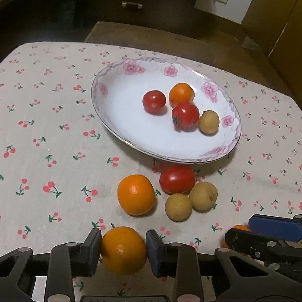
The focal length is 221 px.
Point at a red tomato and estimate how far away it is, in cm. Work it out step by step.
Position in the image: (176, 179)
Opposite edges: (158, 180), (195, 178)
Span in the image = √((195 − 158)² + (180 − 178)²) = 37 px
Actual span ≈ 3.7 cm
Depth = focal length × actual span ÷ span in the image = 221 × 3.7 ÷ 37 = 22.1 cm
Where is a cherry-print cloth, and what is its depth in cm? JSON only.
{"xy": [7, 161], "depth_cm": 21.0}
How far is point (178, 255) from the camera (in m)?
0.097
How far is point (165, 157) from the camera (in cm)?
19.7
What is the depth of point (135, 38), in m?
0.394
